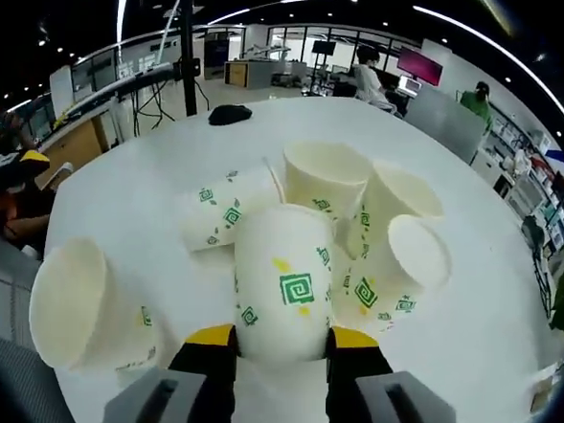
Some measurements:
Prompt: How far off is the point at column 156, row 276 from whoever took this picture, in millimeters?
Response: 150 millimeters

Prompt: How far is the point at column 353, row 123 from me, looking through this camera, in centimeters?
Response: 51.0 centimeters

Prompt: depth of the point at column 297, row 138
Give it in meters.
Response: 0.371 meters

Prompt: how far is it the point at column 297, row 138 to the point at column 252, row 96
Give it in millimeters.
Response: 4058 millimeters

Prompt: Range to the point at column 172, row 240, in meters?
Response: 0.180 meters

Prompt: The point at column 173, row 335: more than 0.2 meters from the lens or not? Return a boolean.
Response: False

